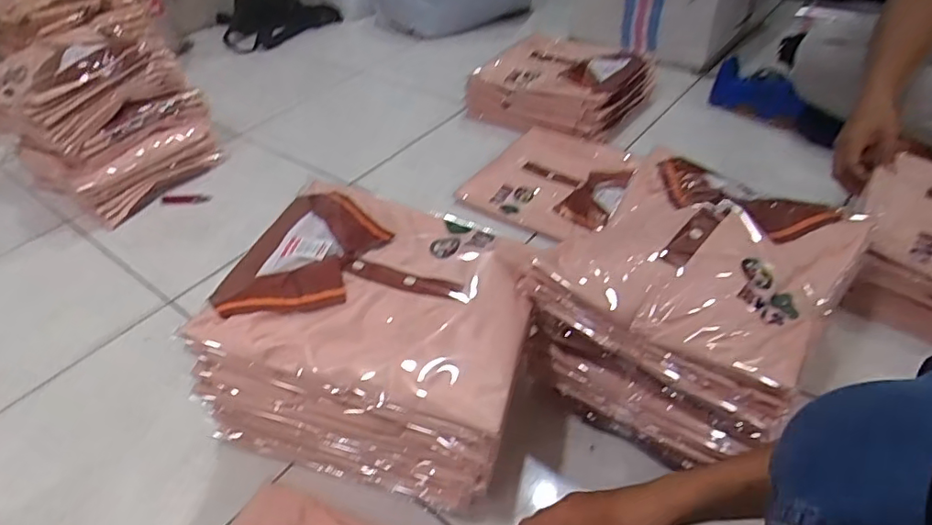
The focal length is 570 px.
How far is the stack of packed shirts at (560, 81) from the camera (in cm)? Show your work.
Endpoints: (469, 74), (640, 106)
Real size ≈ 39.7 cm
Size in the image = sqrt((640 - 469)^2 + (106 - 74)^2) = 174 px
Distance from the camera = focal length * real size / size in the image = 570 * 39.7 / 174 = 130.1 cm
